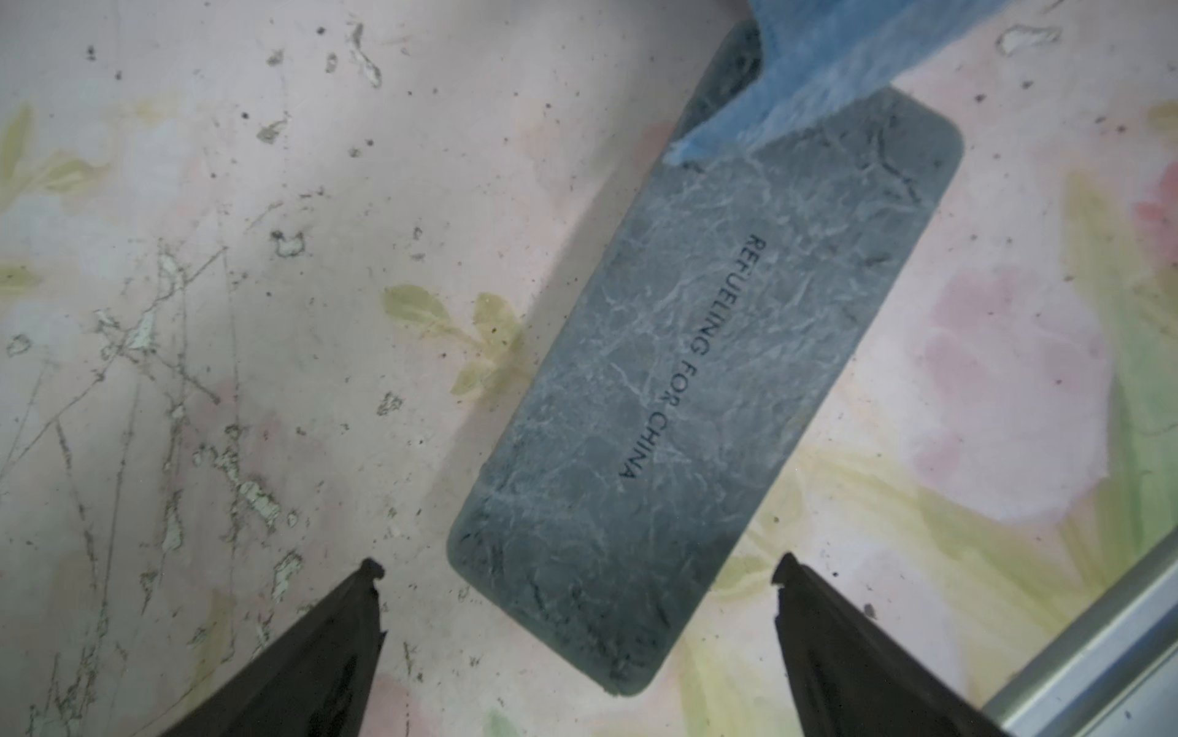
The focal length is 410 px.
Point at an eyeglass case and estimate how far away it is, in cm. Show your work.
Location: (700, 384)
Edge pixels: (583, 290), (808, 424)
Span in the image = sqrt((808 - 583)**2 + (424 - 290)**2) = 262 px
Physical span ~ 6.5 cm
Depth = focal length * physical span / span in the image = 410 * 6.5 / 262 = 10.2 cm
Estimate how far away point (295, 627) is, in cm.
7.2
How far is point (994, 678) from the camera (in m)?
0.133
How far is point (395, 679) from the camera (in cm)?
14.6
